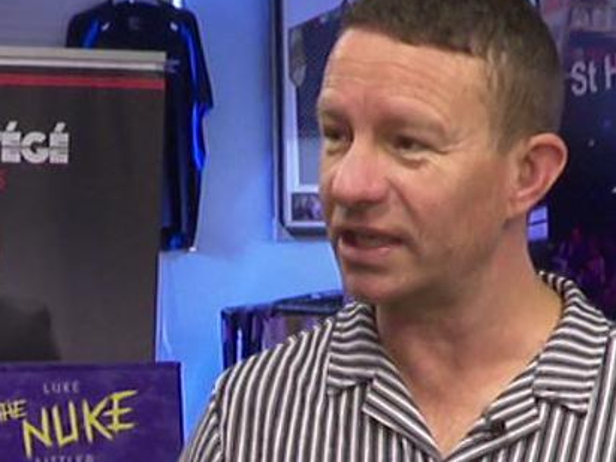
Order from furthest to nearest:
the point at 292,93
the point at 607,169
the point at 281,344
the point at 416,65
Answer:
the point at 292,93, the point at 607,169, the point at 281,344, the point at 416,65

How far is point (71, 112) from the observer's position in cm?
334

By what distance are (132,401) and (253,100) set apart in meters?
6.29

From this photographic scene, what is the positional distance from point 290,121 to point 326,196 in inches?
302

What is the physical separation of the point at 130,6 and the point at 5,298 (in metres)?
5.60

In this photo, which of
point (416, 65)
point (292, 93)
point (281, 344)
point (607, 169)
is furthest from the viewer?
point (292, 93)

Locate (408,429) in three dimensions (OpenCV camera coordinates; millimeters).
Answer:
(89, 176, 1625)

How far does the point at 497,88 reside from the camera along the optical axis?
60.8 inches

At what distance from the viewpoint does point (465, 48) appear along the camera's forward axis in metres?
1.53

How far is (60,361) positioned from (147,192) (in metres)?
0.36

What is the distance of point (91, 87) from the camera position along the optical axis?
335 cm

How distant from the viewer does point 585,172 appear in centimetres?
303

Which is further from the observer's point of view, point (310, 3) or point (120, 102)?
point (310, 3)

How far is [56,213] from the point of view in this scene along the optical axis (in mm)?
3320

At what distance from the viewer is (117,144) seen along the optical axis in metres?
3.37

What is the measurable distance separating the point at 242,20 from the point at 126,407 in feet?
20.9

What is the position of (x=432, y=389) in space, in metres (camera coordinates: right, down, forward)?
(0.11, 0.14, 1.65)

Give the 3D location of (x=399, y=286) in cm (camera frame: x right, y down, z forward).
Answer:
(8, 5, 155)

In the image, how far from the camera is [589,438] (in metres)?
1.60

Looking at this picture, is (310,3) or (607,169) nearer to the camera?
(607,169)

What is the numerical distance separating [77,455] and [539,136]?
1.54 m

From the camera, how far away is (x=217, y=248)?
913 cm

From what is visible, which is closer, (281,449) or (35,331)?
(281,449)
